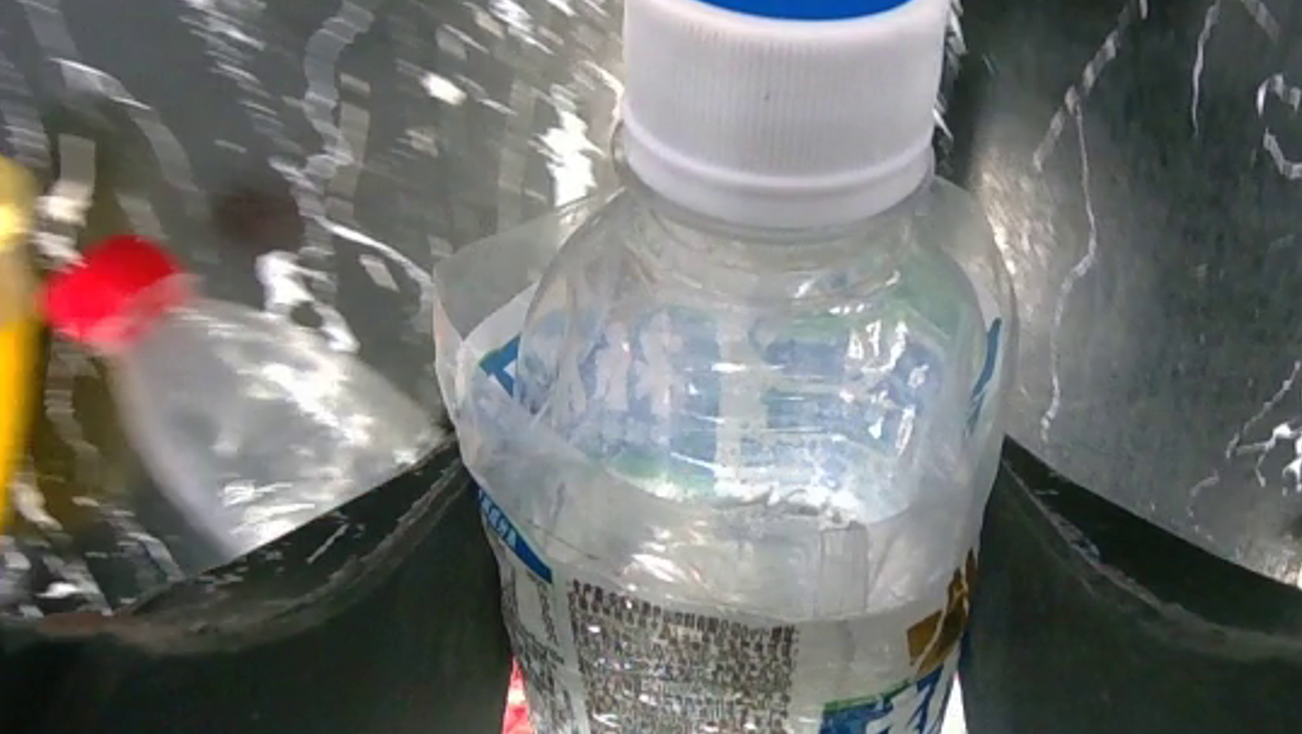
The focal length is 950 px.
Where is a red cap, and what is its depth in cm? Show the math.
Location: (107, 294)
Edge pixels: (88, 255), (140, 331)
Size in pixels = sqrt((140 - 88)^2 + (331 - 255)^2) = 92 px
True size: about 2.5 cm
Distance = focal length * true size / size in pixels = 950 * 2.5 / 92 = 25.8 cm
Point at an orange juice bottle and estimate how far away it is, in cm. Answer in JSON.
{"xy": [1, 287], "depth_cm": 29.6}
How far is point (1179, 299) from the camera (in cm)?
22.5
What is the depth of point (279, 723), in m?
0.066
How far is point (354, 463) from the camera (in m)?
0.321
